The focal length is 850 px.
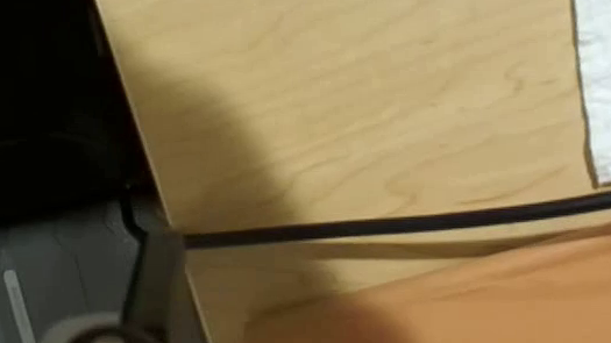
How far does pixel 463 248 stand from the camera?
1.139ft

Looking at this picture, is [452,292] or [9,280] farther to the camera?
[9,280]

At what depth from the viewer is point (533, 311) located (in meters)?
0.32

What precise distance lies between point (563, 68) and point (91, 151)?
639mm

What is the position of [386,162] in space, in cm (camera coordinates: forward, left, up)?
(34.5, -3.2, 0.4)

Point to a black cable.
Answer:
(501, 218)

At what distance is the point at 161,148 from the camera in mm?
348

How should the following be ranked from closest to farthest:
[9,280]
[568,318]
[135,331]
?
[135,331] → [568,318] → [9,280]

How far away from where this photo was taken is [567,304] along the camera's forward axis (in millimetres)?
323

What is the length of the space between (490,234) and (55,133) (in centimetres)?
63.5

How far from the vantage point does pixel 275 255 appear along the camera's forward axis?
35.3 centimetres

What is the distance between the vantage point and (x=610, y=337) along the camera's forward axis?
0.31 meters

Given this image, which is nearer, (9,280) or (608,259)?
(608,259)

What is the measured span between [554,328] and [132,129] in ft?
2.06

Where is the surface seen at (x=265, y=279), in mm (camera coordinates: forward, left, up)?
(355, 17, -45)

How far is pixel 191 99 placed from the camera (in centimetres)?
34.3

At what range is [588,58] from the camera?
329 mm
